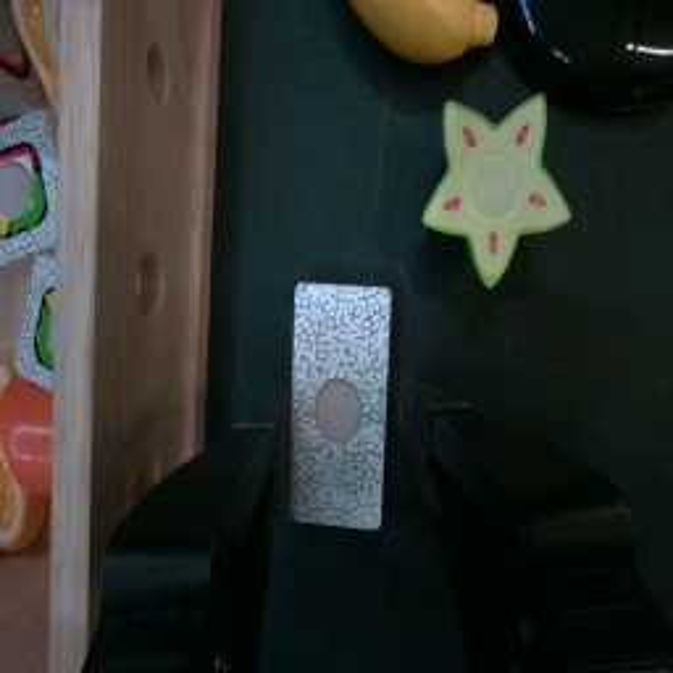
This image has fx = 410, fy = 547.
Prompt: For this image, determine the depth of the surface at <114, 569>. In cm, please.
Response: The depth is 6.9 cm.

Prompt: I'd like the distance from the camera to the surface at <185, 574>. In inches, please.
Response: That's 2.7 in.

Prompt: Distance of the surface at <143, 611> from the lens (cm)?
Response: 6.9 cm or so.

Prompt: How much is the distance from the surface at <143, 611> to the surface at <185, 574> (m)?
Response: I'd say 0.008 m.

